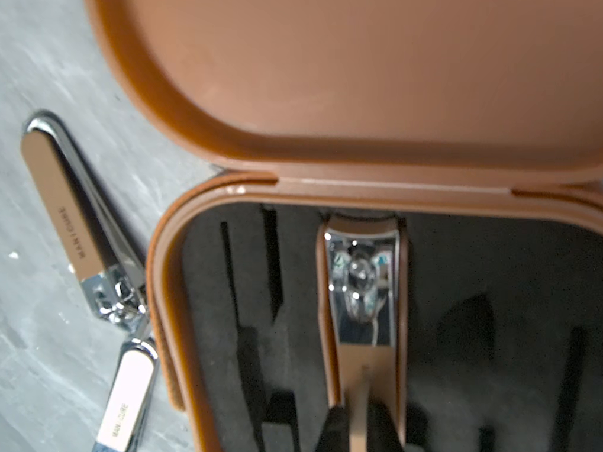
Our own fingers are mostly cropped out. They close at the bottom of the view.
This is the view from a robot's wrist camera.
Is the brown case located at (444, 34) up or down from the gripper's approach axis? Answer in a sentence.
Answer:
To aim directly at the brown case located at (444, 34), the end effector must shift, in its own frame, up.
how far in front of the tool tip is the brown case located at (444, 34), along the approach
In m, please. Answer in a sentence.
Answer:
Along where the gripper points, the separation between its tips and the brown case located at (444, 34) is 0.010 m.
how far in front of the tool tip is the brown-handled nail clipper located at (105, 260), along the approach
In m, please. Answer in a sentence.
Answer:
Along where the gripper points, the separation between its tips and the brown-handled nail clipper located at (105, 260) is 0.027 m.
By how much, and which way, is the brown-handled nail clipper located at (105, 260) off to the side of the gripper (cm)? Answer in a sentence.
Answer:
Measured left/right from the fingertips, the brown-handled nail clipper located at (105, 260) sits 6.4 cm to the left.
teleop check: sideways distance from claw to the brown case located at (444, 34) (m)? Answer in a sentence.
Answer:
I need to move sideways to line up with the brown case located at (444, 34), and the move is 0.017 m to the right.
